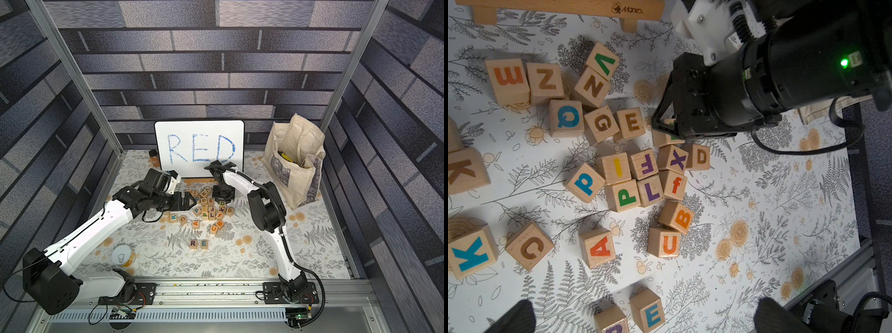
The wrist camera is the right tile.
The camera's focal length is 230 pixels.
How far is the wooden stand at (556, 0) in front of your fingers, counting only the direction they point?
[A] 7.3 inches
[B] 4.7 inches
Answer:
[A] 7.3 inches
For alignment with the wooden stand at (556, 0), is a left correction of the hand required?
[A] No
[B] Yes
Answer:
[B] Yes
